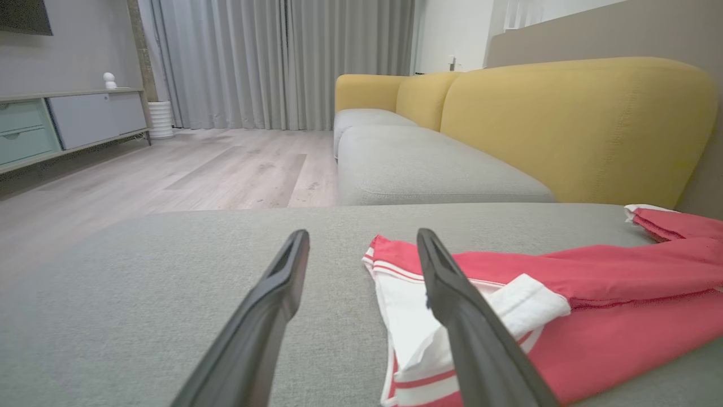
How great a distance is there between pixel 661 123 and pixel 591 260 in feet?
1.92

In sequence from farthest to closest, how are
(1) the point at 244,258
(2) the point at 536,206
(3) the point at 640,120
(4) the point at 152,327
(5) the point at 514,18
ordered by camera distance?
1. (5) the point at 514,18
2. (3) the point at 640,120
3. (2) the point at 536,206
4. (1) the point at 244,258
5. (4) the point at 152,327

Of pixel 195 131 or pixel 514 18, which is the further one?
pixel 195 131

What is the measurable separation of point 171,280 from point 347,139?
1.10 m

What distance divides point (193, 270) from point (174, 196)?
1.40 metres

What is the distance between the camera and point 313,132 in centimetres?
339.6

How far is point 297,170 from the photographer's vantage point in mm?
1915

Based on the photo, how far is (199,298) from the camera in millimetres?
255

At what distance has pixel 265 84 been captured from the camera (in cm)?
335.7

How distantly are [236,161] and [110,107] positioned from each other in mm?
1030

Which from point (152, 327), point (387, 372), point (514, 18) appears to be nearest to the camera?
point (387, 372)

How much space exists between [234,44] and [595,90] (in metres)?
3.65

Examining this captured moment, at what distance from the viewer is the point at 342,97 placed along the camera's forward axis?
2.69 metres

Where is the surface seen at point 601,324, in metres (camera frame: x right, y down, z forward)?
(0.199, 0.090, 0.219)

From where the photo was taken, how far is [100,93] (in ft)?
6.20

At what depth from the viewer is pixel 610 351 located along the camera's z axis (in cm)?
19.9

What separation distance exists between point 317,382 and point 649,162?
871 mm

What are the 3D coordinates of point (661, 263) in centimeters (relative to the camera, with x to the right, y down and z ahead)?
(32.7, 5.3, 28.2)

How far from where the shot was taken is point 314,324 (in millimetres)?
232

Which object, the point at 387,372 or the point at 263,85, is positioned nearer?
the point at 387,372

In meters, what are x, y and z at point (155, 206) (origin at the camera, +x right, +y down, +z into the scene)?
(-1.000, -0.042, 1.312)

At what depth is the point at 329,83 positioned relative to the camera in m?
3.41

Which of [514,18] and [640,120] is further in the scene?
[514,18]
